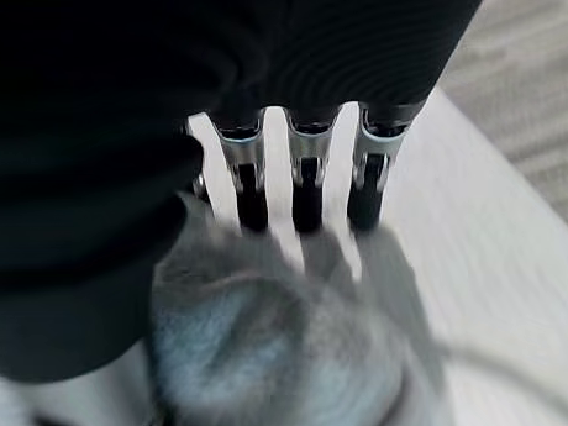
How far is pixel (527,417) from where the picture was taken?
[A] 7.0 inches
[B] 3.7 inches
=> [B] 3.7 inches
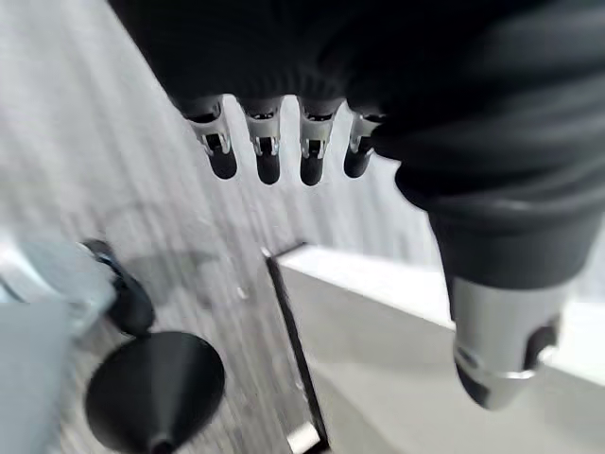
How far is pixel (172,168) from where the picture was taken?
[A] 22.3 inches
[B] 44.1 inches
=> [A] 22.3 inches
